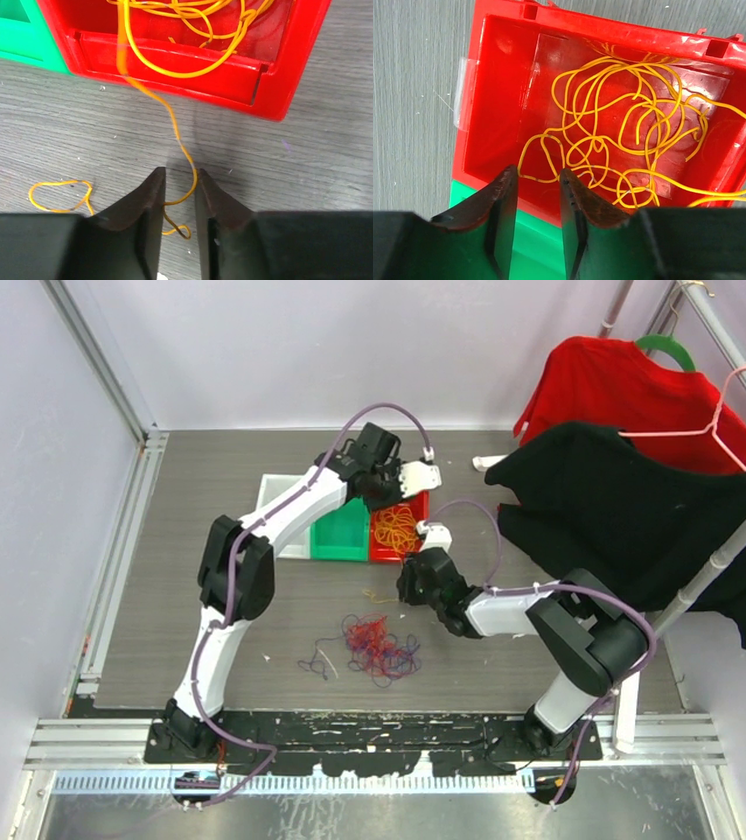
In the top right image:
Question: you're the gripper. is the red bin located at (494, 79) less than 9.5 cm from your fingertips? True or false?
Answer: True

